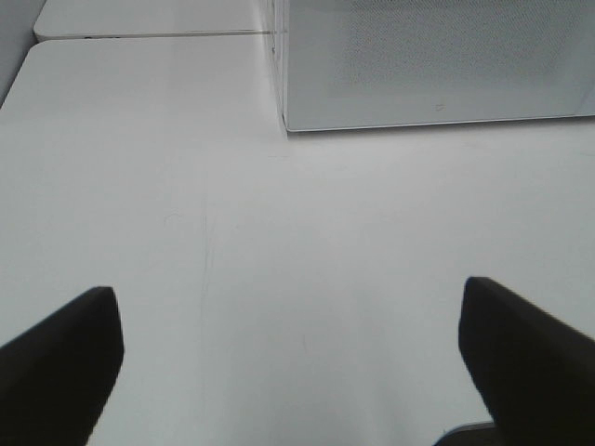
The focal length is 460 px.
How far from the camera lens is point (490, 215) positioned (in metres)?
0.46

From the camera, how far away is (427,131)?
0.54 m

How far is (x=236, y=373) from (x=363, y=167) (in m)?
0.25

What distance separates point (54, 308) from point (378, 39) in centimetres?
37.8

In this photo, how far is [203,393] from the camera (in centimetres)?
34.6

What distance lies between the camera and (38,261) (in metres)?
0.42

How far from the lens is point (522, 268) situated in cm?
41.9

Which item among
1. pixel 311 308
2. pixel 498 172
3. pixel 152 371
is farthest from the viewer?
pixel 498 172

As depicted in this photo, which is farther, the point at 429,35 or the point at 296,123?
the point at 296,123

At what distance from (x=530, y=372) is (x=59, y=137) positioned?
551 millimetres

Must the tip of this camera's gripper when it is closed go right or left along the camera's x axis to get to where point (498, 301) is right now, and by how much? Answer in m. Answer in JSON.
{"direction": "right", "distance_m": 0.045}

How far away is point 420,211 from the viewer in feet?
1.52

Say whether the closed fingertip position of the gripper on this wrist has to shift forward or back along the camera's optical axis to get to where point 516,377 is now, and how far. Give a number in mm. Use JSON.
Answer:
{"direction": "back", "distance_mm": 24}

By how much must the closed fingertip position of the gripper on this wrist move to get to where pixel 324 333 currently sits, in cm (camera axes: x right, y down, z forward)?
(2.4, 7.6, 25.7)

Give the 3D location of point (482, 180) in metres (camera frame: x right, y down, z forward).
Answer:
(0.199, -0.023, 0.490)

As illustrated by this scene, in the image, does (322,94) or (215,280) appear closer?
(215,280)

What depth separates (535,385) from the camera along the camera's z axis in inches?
3.54

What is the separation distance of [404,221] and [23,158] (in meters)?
0.41

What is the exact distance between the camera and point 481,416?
0.34m

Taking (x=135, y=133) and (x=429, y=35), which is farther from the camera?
(x=135, y=133)

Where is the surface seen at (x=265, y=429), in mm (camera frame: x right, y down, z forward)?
(-22, 162, 329)

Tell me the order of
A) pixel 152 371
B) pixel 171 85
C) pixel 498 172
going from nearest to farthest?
1. pixel 152 371
2. pixel 498 172
3. pixel 171 85

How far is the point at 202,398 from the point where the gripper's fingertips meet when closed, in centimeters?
26.0

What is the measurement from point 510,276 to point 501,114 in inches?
8.29

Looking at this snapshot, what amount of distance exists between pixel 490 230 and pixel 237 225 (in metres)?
0.25

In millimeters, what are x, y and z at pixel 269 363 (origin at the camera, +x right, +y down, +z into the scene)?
(-21, 126, 360)

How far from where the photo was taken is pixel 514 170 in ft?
1.64
